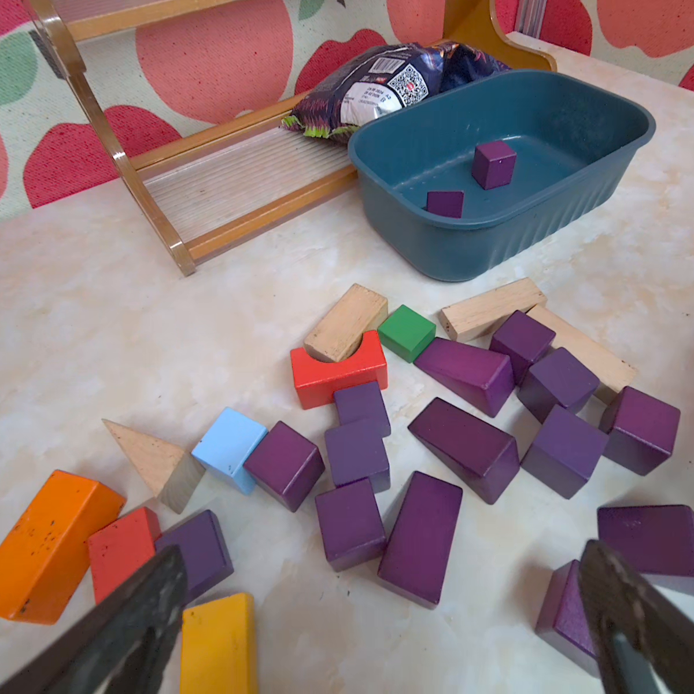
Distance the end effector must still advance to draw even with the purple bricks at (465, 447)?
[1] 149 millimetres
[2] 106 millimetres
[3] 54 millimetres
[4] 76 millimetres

2

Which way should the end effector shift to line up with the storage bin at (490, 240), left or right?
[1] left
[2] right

2

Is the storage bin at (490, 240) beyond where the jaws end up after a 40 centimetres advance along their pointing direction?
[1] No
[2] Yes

1

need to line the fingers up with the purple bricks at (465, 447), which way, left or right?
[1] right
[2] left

1

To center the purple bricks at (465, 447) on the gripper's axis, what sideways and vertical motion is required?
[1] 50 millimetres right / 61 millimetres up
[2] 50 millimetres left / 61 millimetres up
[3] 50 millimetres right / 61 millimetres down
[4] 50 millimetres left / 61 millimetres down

3

